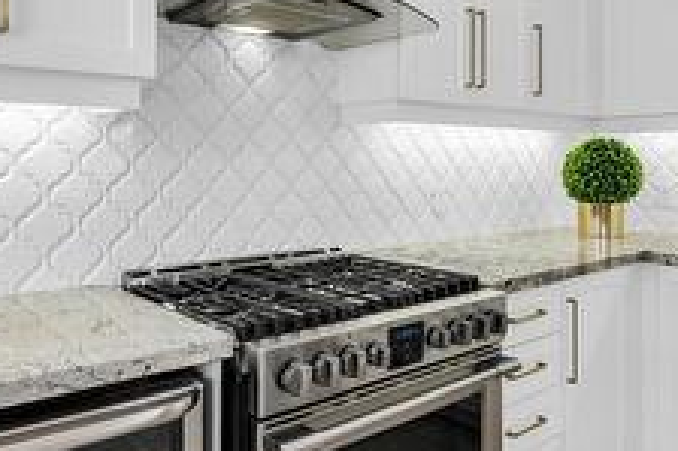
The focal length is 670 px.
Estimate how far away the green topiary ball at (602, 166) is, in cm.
268.6
